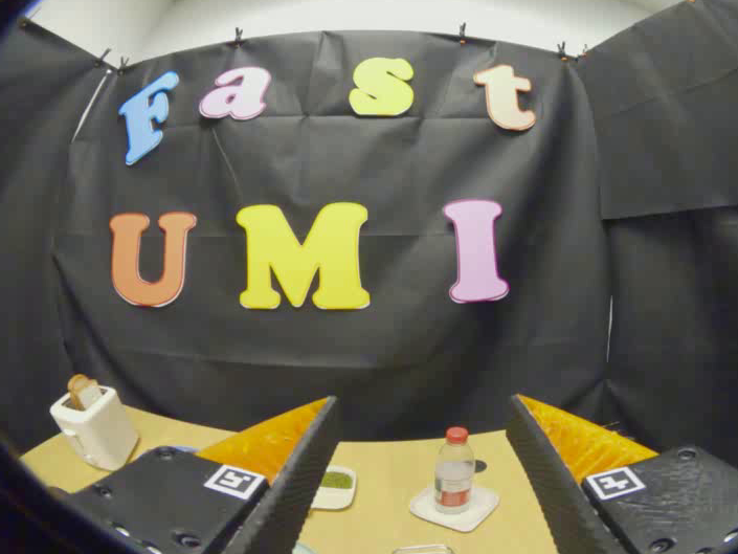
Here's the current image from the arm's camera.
<question>Say the depth of the spot at [563, 246].</question>
<answer>82.9 cm</answer>
<question>Guess how far the spot at [463, 479] is from the lens.</question>
<answer>37.2 cm</answer>
<question>Measure the straight-line distance from the spot at [624, 172] to the spot at [463, 479].</question>
<answer>95.5 cm</answer>
<question>So how far away from us is the spot at [246, 179] in this picture?</question>
<answer>85.9 cm</answer>
